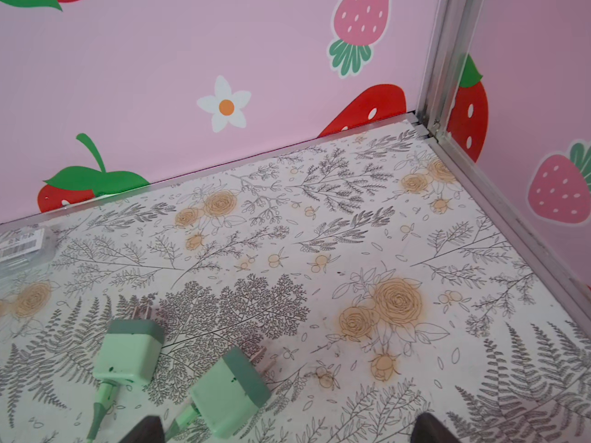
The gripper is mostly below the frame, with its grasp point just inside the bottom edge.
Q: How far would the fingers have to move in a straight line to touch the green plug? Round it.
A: About 13 cm
